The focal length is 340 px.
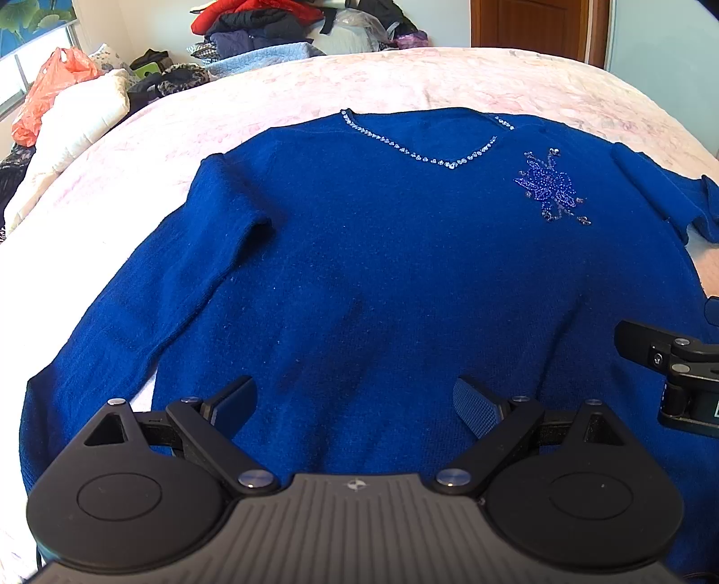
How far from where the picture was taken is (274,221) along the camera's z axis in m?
0.244

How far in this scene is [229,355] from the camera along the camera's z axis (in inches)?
6.93

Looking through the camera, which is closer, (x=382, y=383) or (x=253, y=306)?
(x=382, y=383)

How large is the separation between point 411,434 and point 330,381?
4.7 centimetres

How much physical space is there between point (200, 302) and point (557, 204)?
10.65 inches

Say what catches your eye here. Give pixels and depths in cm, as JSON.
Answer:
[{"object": "dark blue V-neck sweater", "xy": [382, 269], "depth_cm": 20.1}]

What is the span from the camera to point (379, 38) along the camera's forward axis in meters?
1.498

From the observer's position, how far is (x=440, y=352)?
0.162 meters

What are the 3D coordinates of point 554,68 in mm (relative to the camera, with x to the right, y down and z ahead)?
(400, -460, 466)

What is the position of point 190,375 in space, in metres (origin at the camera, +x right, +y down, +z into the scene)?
(-0.094, 0.044, 0.171)

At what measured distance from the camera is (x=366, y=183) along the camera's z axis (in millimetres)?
258

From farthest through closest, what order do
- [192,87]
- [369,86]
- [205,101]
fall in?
[192,87] → [205,101] → [369,86]

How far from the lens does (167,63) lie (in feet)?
6.064

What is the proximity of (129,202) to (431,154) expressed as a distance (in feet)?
1.097

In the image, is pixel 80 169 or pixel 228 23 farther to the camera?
pixel 228 23

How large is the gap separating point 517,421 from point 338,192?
21.8 cm

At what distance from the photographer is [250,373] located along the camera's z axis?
0.169m

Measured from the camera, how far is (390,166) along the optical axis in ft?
0.892
